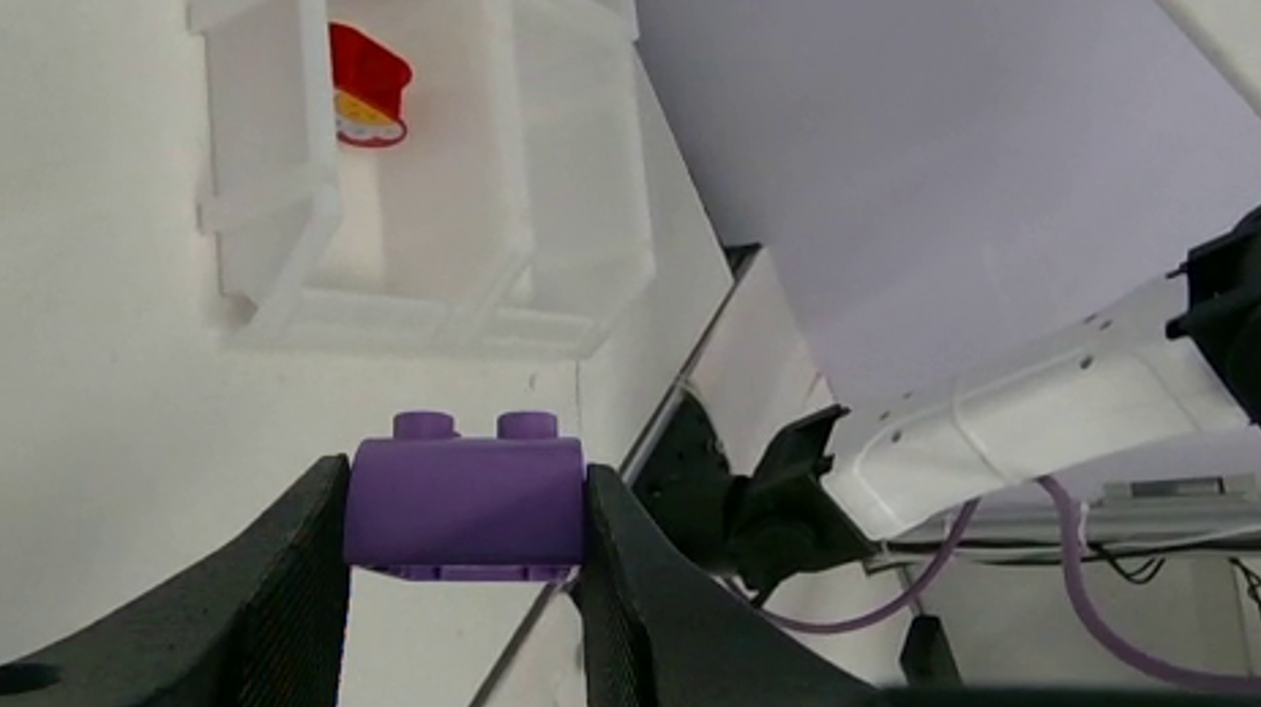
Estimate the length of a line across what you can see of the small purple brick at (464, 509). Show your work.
True size ≈ 1.8 cm
Opposite edges: (464, 438), (464, 580)
Size in the image = 580 - 438 = 142 px
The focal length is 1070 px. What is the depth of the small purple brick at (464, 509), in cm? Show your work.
Distance from the camera = focal length * true size / size in the image = 1070 * 1.8 / 142 = 13.6 cm
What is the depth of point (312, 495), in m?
0.13
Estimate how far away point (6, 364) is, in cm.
37.8
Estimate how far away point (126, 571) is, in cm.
40.2
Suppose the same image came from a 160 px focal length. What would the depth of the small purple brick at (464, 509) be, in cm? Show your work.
Distance from the camera = focal length * true size / size in the image = 160 * 1.8 / 142 = 2.0 cm
